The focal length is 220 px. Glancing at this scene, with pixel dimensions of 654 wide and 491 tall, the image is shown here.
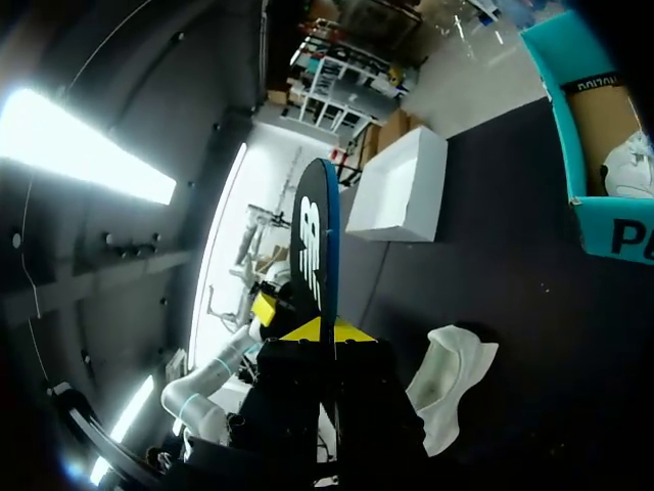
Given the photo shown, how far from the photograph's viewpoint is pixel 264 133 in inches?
184.84

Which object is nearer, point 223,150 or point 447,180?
point 447,180

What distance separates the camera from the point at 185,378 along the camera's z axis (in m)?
0.441

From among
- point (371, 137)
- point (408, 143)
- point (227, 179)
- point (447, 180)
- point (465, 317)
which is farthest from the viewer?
point (227, 179)

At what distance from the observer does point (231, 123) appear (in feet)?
14.567

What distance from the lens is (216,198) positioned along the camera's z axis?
14.822 ft

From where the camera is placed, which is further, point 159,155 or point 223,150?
point 223,150

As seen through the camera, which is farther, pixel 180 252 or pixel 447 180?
pixel 180 252

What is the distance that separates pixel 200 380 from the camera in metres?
0.465

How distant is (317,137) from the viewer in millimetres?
4848

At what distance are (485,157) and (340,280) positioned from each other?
79.3 cm

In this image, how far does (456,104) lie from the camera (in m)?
1.525

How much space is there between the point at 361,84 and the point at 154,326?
6.322 metres

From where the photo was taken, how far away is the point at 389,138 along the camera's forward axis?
194.1cm

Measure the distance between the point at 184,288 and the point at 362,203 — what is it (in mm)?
5227

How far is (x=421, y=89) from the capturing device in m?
2.265

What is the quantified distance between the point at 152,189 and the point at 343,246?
1960 mm

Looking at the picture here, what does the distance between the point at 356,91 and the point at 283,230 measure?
10.680ft

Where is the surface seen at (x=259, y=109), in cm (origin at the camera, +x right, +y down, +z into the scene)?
(-174.4, -327.9, 450.7)

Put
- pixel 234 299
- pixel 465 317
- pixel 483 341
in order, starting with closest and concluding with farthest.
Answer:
1. pixel 483 341
2. pixel 465 317
3. pixel 234 299

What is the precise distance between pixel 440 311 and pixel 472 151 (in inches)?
14.53

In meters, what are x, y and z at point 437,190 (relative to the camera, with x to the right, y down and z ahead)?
(0.269, -0.124, 0.476)

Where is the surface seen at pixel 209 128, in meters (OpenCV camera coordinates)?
(-2.731, -2.591, 3.948)
